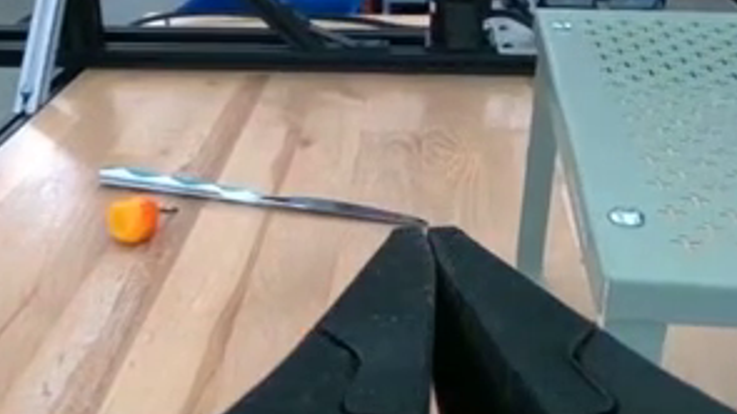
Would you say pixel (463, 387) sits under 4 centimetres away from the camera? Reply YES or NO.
NO
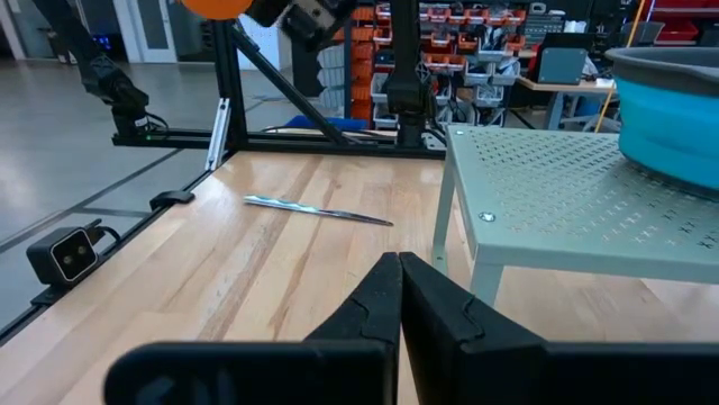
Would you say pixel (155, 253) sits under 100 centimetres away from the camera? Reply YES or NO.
YES
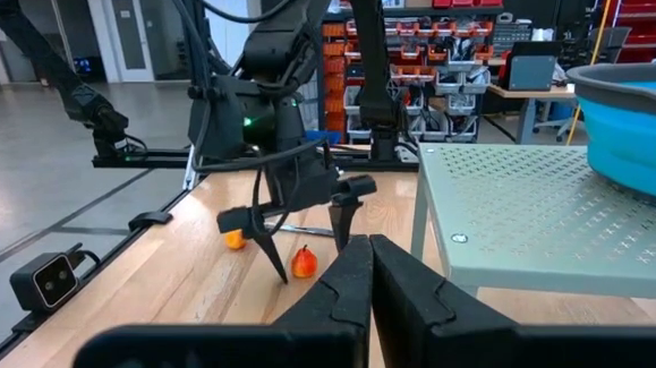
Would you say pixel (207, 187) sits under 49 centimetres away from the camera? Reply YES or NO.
NO
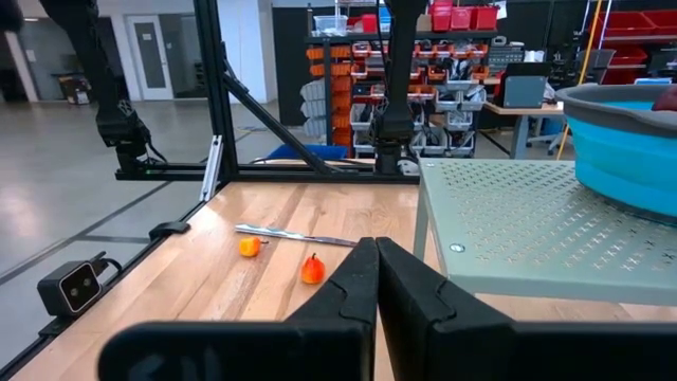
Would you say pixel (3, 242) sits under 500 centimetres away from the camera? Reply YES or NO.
YES
